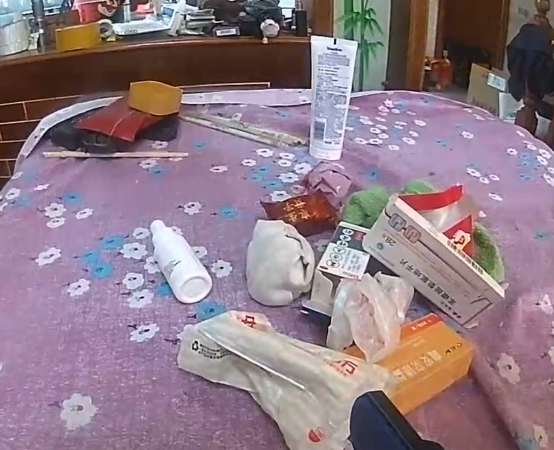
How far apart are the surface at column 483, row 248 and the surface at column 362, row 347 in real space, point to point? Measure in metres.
0.192 metres.
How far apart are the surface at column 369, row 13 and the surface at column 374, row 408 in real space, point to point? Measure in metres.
1.199 metres.
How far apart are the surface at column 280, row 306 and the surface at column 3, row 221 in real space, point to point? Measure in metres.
0.296 metres.
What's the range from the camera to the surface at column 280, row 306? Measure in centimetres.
33.0 centimetres.
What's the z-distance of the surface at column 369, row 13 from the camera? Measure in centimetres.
109.4 centimetres.
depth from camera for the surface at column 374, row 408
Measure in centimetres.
10.0 centimetres.
